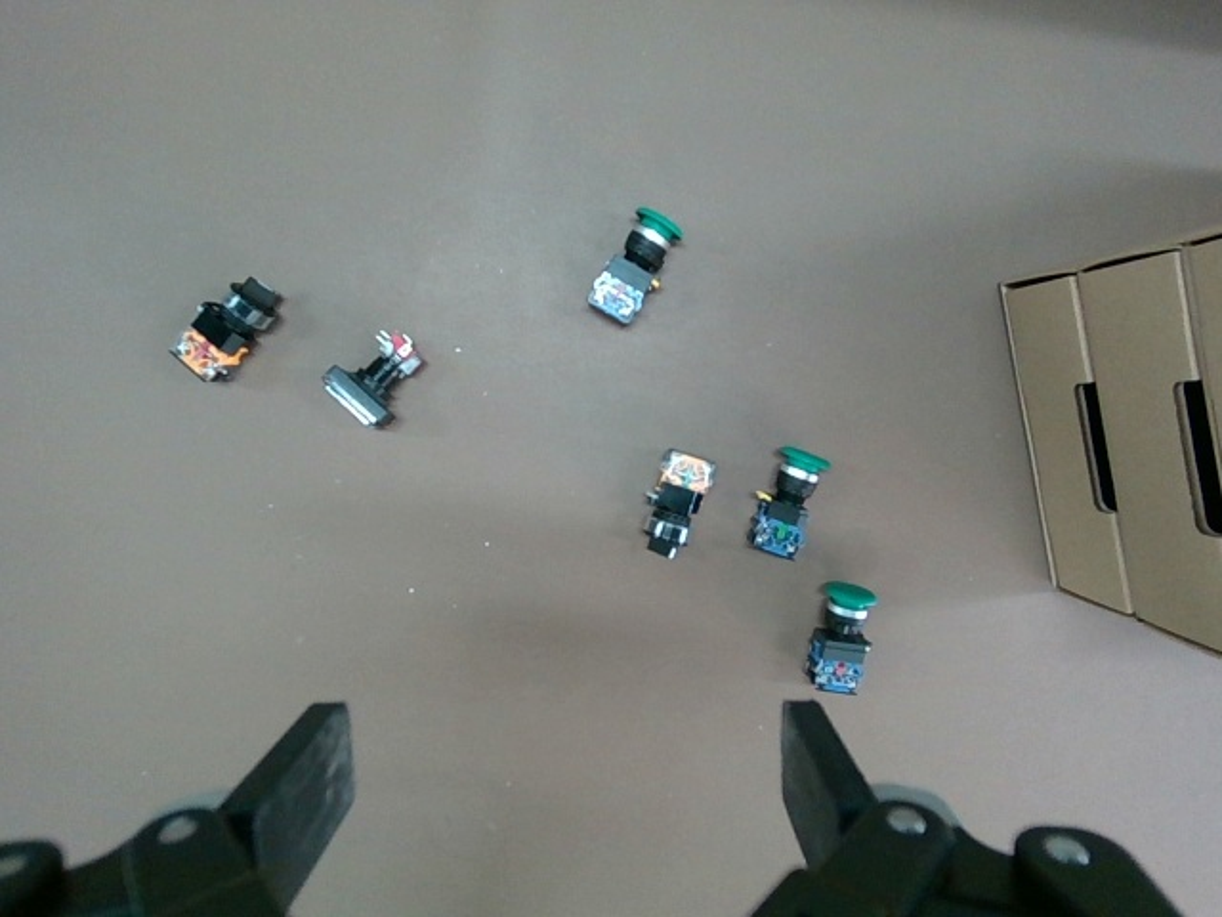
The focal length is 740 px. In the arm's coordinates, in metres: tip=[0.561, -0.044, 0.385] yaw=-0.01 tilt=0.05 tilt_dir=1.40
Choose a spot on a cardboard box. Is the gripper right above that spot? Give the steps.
Cardboard box: pixel (1114, 339)
Going straight down, the gripper lands at: (592, 509)
Error right in the image ≈ 0.319 m
Error up in the image ≈ 0.113 m
Image right, in the arm's axes = (cos(yaw), sin(yaw)) = (cos(-0.01), sin(-0.01)) = (1.000, -0.010)
Image up, in the arm's axes = (-sin(yaw), cos(yaw)) = (0.010, 1.000)
Move = error right × image right + error up × image up = 0.319 × (1.000, -0.010) + 0.113 × (0.010, 1.000) = (0.320, 0.110) m
New position = tip + move = (0.561, -0.044) + (0.320, 0.110) = (0.881, 0.066) m
Length of the move = √(0.320² + 0.110²) = 0.338 m
Lined up (within 0.02 m)? 0.338 ≥ 0.02, so no
